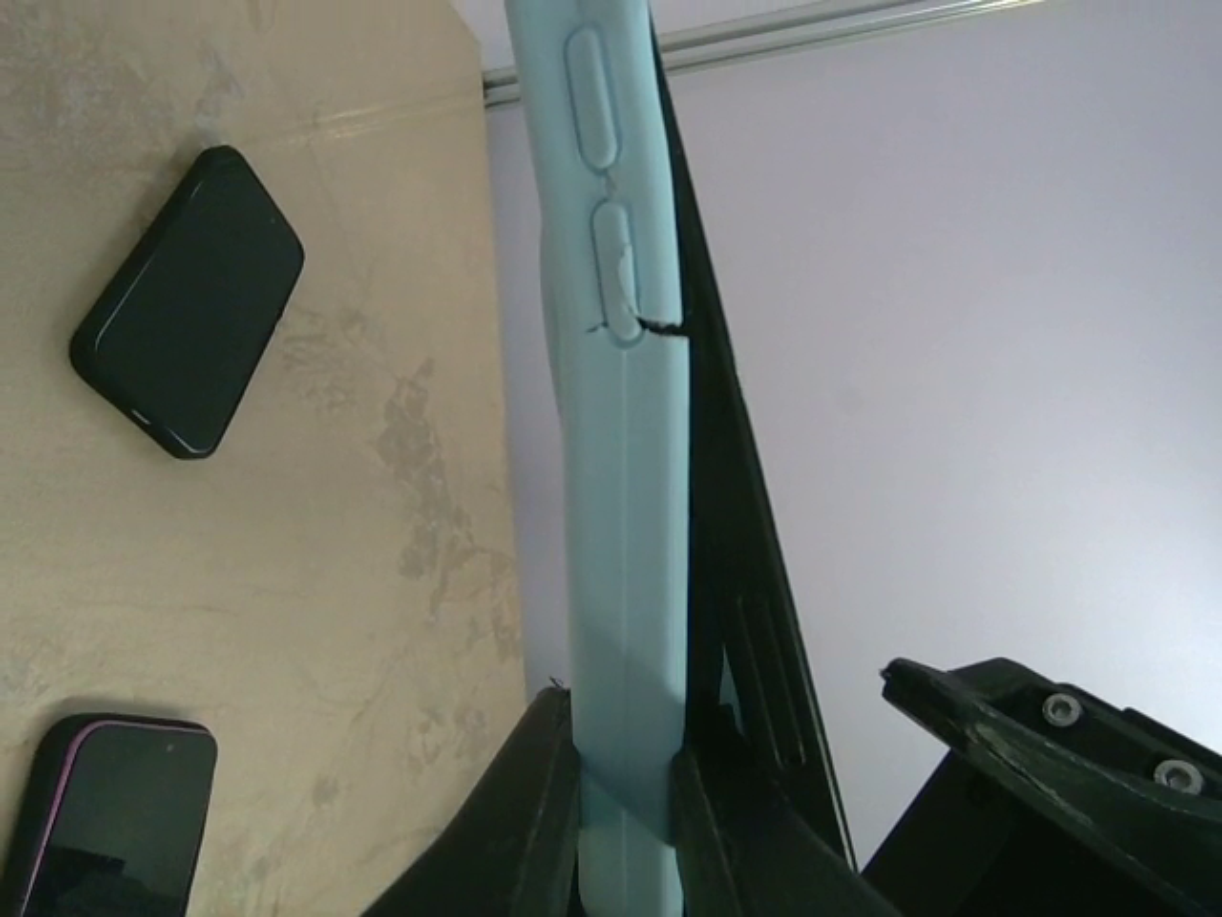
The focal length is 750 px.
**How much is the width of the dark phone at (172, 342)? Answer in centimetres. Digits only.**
7.5

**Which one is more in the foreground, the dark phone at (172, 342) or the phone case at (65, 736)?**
phone case

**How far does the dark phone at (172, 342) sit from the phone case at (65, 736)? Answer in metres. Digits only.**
0.161

